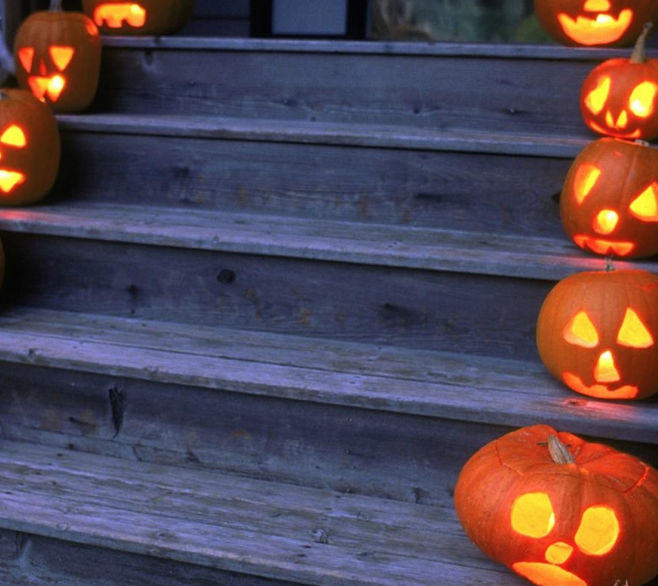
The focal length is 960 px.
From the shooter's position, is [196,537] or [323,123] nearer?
[196,537]

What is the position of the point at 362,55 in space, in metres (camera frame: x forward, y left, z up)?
(2.55, -0.09, 0.63)

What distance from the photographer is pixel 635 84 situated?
2.22m

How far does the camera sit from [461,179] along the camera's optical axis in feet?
7.55

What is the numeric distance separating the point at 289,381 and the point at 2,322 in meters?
0.76

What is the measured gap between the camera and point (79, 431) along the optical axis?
2093 mm

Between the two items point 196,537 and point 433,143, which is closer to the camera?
point 196,537

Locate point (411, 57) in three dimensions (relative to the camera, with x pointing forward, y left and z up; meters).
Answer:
(2.52, -0.21, 0.62)

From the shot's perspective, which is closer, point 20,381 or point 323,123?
point 20,381

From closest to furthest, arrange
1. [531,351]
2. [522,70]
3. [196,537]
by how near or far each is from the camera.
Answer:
[196,537]
[531,351]
[522,70]

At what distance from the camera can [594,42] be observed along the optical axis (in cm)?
260

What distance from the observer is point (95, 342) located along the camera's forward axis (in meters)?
2.10

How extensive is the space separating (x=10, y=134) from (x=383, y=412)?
1.18 m

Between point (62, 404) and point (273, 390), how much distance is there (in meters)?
0.51

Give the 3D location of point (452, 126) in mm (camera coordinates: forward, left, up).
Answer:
(2517, -322, 434)

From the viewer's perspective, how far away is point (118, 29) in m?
2.96

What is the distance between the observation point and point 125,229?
223 cm

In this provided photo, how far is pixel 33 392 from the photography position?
2.10 metres

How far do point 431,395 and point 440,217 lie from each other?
24.6 inches

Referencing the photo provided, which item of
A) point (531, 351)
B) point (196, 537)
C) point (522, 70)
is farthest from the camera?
point (522, 70)

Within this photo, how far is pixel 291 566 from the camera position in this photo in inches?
64.1

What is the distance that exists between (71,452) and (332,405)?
60 centimetres

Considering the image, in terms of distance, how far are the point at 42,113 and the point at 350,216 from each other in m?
0.82
